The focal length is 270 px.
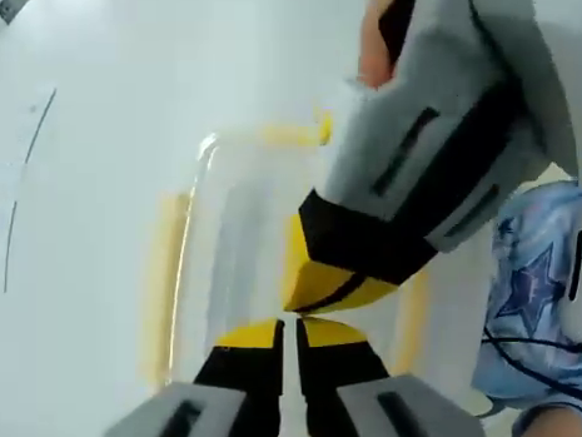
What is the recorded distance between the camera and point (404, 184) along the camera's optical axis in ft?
0.22

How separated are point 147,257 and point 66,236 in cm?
10.7

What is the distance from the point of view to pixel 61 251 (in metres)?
0.20

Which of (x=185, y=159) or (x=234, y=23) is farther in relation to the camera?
(x=234, y=23)

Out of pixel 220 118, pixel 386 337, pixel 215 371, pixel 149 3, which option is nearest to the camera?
pixel 215 371

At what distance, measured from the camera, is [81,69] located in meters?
0.23

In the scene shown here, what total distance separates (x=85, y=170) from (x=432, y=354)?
38.9 cm

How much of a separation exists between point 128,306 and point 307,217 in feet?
0.66

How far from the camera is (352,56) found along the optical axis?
248mm

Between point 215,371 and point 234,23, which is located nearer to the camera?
point 215,371

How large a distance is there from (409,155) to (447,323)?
220 millimetres

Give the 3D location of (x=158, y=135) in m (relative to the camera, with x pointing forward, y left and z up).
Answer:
(0.222, 0.127, 0.077)

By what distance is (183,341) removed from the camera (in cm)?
19.3

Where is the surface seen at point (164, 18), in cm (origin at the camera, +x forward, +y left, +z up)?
(25.2, 17.3, 26.8)

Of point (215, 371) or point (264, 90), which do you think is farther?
point (264, 90)

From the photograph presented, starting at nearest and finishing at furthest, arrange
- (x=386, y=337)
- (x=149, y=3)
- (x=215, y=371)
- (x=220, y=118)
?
(x=215, y=371) < (x=386, y=337) < (x=220, y=118) < (x=149, y=3)

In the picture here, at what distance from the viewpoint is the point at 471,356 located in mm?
199

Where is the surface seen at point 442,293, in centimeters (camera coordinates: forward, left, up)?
(20.9, -13.9, -7.2)

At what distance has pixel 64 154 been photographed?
214 mm

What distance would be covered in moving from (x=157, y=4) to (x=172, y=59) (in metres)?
0.15

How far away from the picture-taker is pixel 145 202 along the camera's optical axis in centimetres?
21.1

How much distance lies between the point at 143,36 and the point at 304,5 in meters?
0.22

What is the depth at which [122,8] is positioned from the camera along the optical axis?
0.845 ft
